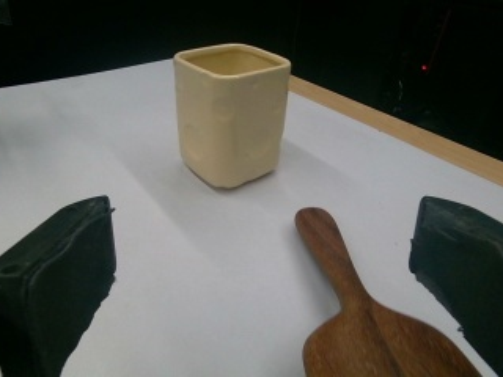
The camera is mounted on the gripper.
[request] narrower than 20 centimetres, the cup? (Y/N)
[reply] Y
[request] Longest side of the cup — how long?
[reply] approximately 13.7 centimetres
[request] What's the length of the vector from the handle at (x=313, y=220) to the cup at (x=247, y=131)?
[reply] approximately 9.2 centimetres
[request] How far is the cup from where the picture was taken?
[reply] approximately 28.8 centimetres
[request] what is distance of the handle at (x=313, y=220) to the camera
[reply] approximately 25.8 centimetres
